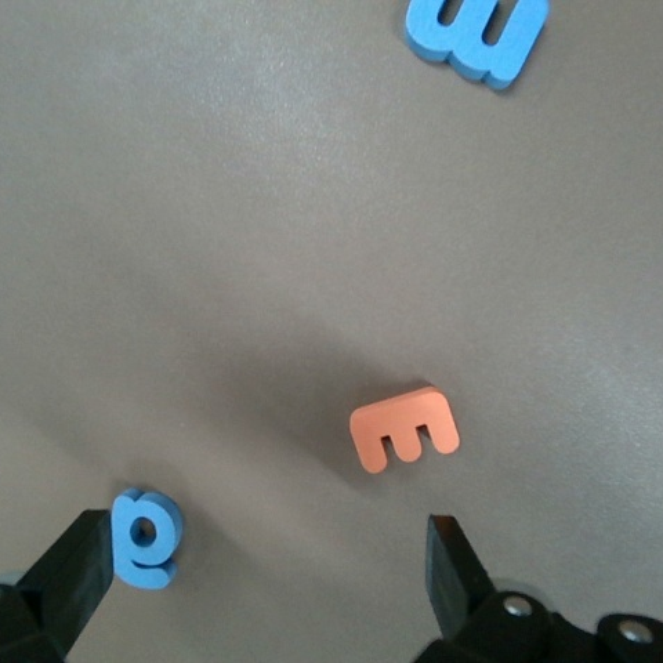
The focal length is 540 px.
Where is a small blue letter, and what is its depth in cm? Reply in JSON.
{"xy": [457, 44], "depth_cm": 15.2}
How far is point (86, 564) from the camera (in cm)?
13.3
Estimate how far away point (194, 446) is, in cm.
18.7
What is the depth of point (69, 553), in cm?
12.4
